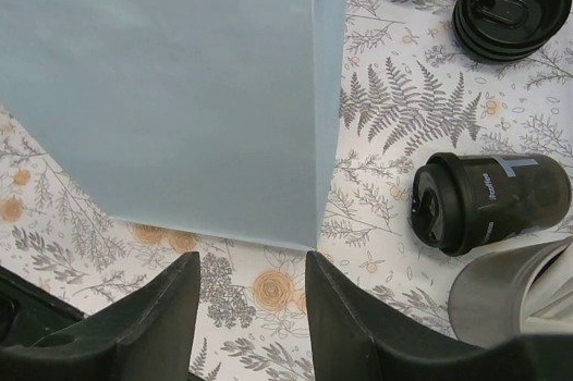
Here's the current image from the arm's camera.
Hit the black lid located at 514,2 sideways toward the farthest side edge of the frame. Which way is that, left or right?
Left
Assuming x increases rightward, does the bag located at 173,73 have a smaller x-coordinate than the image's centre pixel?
Yes
